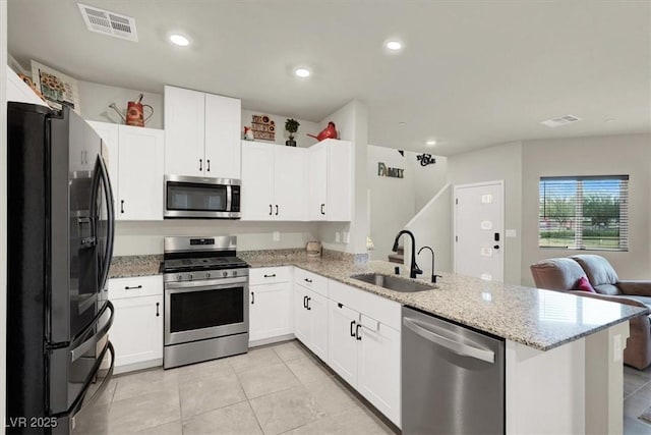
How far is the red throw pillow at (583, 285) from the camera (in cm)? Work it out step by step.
Edge pixels: (574, 289), (594, 289)
Physical size: about 23.0 cm
Apparent size = 594 - 574 = 20 px
Focal length: about 310 px
Depth = focal length * physical size / apparent size = 310 * 23.0 / 20 = 356.5 cm
